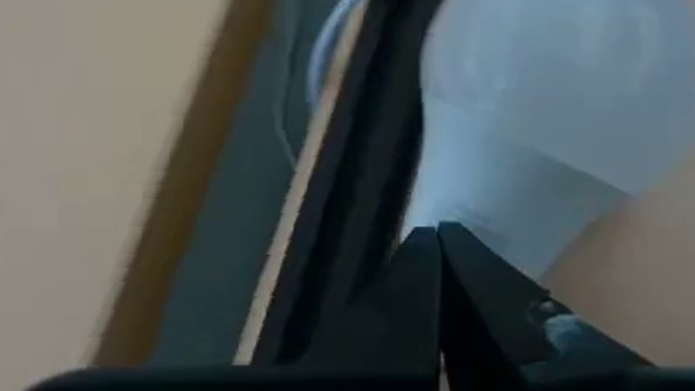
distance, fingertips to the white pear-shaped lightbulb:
4.4 centimetres
